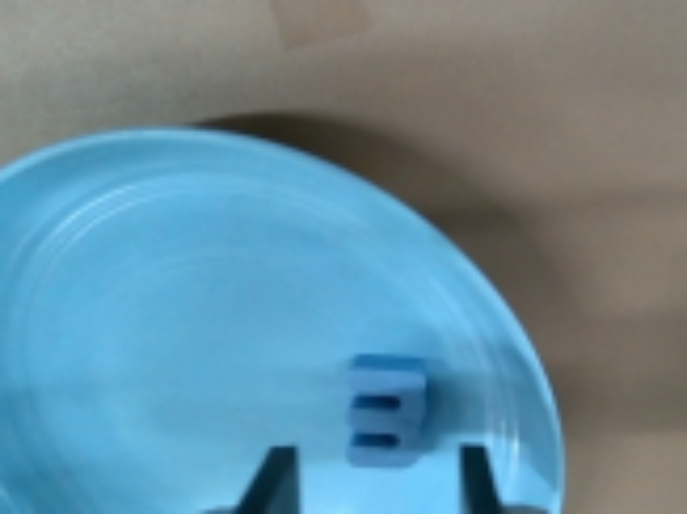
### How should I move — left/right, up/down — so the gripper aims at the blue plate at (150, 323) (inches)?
Before approaching the blue plate at (150, 323), the arm must first move 2.8 in to the left and 1.5 in up.

